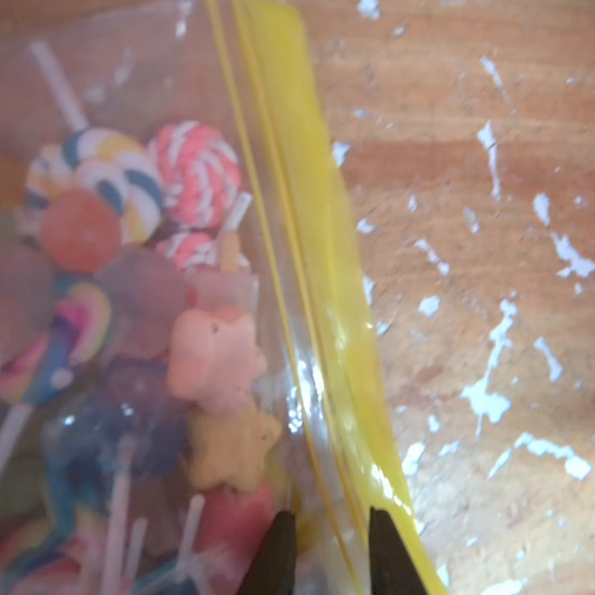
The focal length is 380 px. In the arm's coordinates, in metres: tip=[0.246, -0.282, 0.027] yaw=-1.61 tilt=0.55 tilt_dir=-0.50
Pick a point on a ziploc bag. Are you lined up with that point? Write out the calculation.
Ziploc bag: pixel (79, 369)
Where the gripper would land: (316, 509)
Gap right in the image: about -0.058 m
Gap up in the image: about 0.038 m
Image right, in the arm's axes = (cos(yaw), sin(yaw)) = (cos(-1.61), sin(-1.61)) = (-0.039, -0.999)
Image up, in the arm's axes = (-sin(yaw), cos(yaw)) = (0.999, -0.039)
Move = gap right * image right + gap up * image up = -0.058 * (-0.039, -0.999) + 0.038 * (0.999, -0.039) = (0.040, 0.056) m
Target = tip + move = (0.246, -0.282) + (0.040, 0.056) = (0.286, -0.226) m
Length of the move = sqrt(0.040^2 + 0.056^2) = 0.069 m
Lined up (within 0.02 m)? 0.069 >= 0.02, so no
